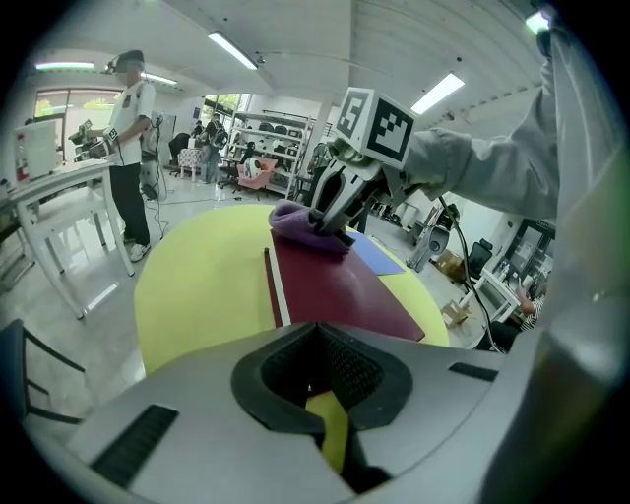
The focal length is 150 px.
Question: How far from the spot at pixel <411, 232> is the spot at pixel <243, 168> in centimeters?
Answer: 529 cm

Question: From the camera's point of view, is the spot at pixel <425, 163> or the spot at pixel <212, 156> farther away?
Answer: the spot at pixel <212, 156>

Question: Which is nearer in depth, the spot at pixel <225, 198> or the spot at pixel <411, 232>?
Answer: the spot at pixel <225, 198>

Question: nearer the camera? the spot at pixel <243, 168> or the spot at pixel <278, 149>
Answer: the spot at pixel <243, 168>

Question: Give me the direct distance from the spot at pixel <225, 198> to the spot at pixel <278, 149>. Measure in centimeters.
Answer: 214 cm

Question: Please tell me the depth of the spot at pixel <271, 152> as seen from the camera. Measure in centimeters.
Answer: 348 cm

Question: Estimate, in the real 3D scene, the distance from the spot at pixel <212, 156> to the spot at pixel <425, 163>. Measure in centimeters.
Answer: 463 cm

